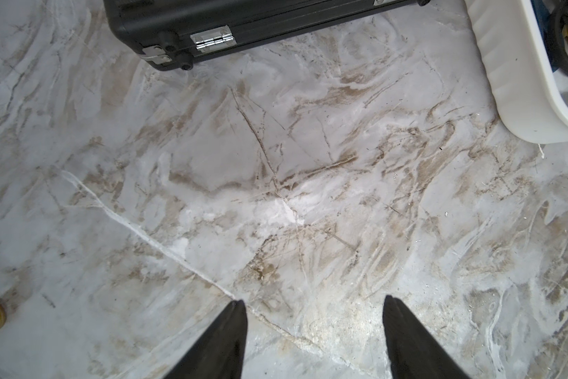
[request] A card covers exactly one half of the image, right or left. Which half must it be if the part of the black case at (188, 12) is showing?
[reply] Right
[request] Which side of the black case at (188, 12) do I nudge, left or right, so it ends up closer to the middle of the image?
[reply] Left
